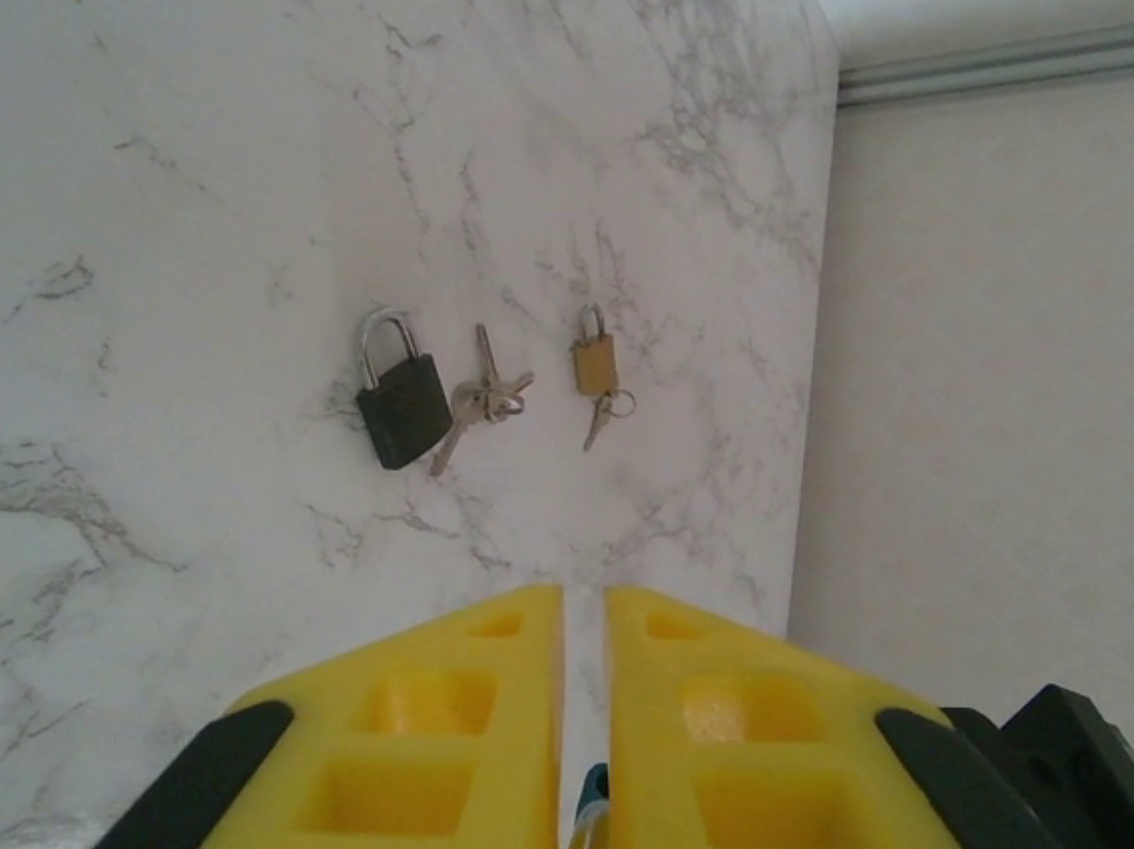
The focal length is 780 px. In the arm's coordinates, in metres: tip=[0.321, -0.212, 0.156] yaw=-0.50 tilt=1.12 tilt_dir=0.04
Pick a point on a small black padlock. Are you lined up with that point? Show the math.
Small black padlock: at (403, 405)
Where the gripper would land if it went straight down: (5, 501)
Error right in the picture ≈ 0.110 m
Error up in the picture ≈ 0.016 m
Picture right, in the arm's axes = (cos(yaw), sin(yaw)) = (cos(-0.50), sin(-0.50)) = (0.878, -0.479)
Picture up, in the arm's axes = (-sin(yaw), cos(yaw)) = (0.479, 0.878)
Move = error right * picture right + error up * picture up = 0.110 * (0.878, -0.479) + 0.016 * (0.479, 0.878) = (0.104, -0.039) m
Target = tip + move = (0.321, -0.212) + (0.104, -0.039) = (0.425, -0.251) m
Length of the move = sqrt(0.104^2 + (-0.039)^2) = 0.111 m
Lined up (within 0.02 m)? 0.111 >= 0.02, so no
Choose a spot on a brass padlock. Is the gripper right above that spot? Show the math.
Brass padlock: at (592, 351)
Where the gripper would land if it went straight down: (5, 501)
Error right in the picture ≈ 0.241 m
Error up in the picture ≈ 0.034 m
Picture right, in the arm's axes = (cos(yaw), sin(yaw)) = (cos(-0.50), sin(-0.50)) = (0.878, -0.479)
Picture up, in the arm's axes = (-sin(yaw), cos(yaw)) = (0.479, 0.878)
Move = error right * picture right + error up * picture up = 0.241 * (0.878, -0.479) + 0.034 * (0.479, 0.878) = (0.228, -0.086) m
Target = tip + move = (0.321, -0.212) + (0.228, -0.086) = (0.549, -0.298) m
Length of the move = sqrt(0.228^2 + (-0.086)^2) = 0.244 m
Lined up (within 0.02 m)? 0.244 >= 0.02, so no
